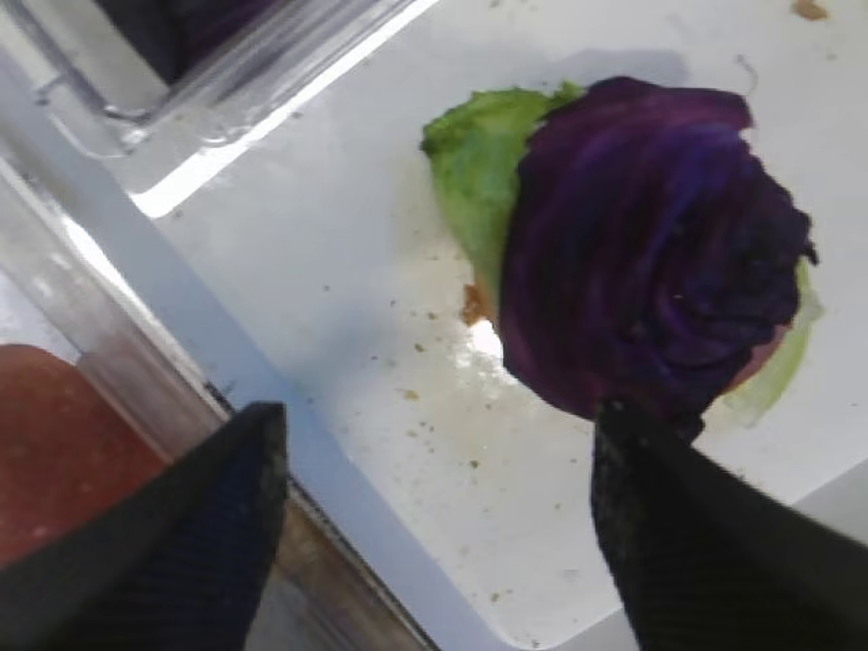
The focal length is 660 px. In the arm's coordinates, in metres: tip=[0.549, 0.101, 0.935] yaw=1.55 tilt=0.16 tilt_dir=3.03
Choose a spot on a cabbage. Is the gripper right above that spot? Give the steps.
Cabbage: at (634, 243)
Where the gripper would land: (431, 317)
Gap right in the image ≈ 0.049 m
Gap up in the image ≈ 0.030 m
Image right, in the arm's axes = (cos(yaw), sin(yaw)) = (cos(1.55), sin(1.55)) = (0.021, 1.000)
Image up, in the arm's axes = (-sin(yaw), cos(yaw)) = (-1.000, 0.021)
Move = gap right × image right + gap up × image up = 0.049 × (0.021, 1.000) + 0.030 × (-1.000, 0.021) = (-0.029, 0.050) m
Target = tip + move = (0.549, 0.101) + (-0.029, 0.050) = (0.520, 0.151) m
Length of the move = √((-0.029)² + 0.050²) = 0.058 m
Lined up (within 0.02 m)? 0.058 ≥ 0.02, so no
